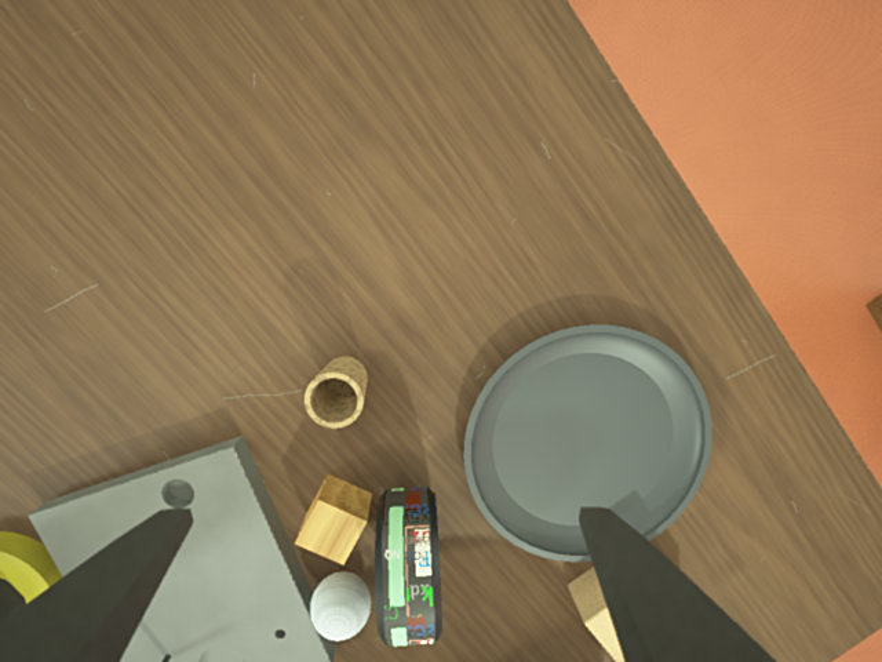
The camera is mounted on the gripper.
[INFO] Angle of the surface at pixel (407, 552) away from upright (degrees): 47 degrees
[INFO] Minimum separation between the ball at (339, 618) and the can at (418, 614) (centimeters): 1.4 cm
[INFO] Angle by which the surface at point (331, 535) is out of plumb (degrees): 90 degrees
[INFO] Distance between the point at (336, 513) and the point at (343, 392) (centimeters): 7.4 cm
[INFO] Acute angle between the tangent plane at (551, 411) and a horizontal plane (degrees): 0 degrees
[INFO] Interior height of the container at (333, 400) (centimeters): 4.0 cm
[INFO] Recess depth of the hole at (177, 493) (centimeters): 0.9 cm
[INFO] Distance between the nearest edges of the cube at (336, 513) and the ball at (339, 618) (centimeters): 2.1 cm
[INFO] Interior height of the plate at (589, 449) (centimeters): 1.1 cm
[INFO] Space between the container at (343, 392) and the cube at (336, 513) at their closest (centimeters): 5.3 cm
